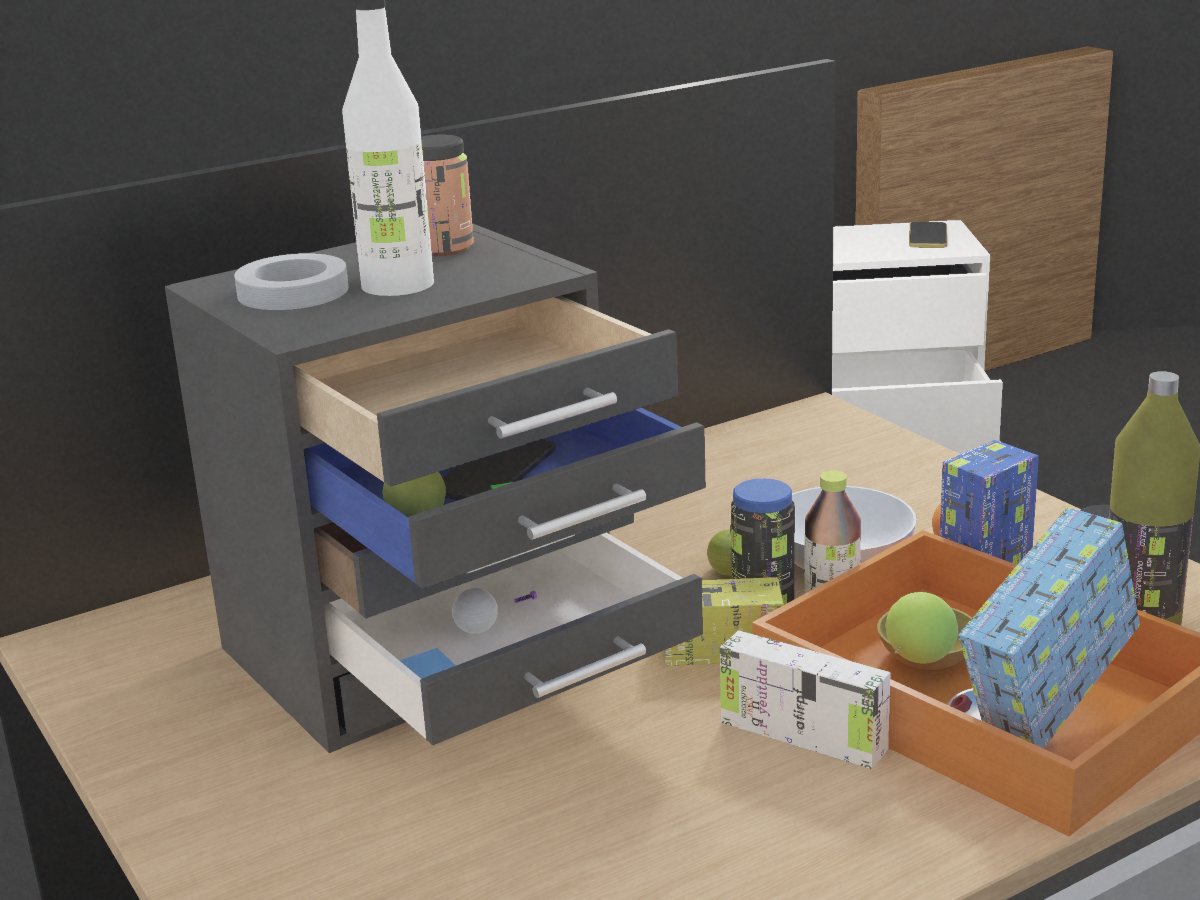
Question: The jar at (764, 533) — depth?
Answer: 1.91 meters

Question: What is the distance between the camera and the spot at pixel (621, 36)?
Answer: 4.55 meters

Question: I'd like the distance from the camera to the spot at pixel (867, 761).
Answer: 1.67 meters

Question: What depth would a depth sensor at the camera report for the bottle at (1157, 497)?
Answer: 1.78 meters

Question: Assess if the spot at pixel (405, 295) is at a larger distance from the camera than the spot at pixel (402, 440). Reply YES or NO.
Answer: YES

Question: In this picture, how far from the camera is the spot at pixel (682, 504)?
Answer: 2.25 meters

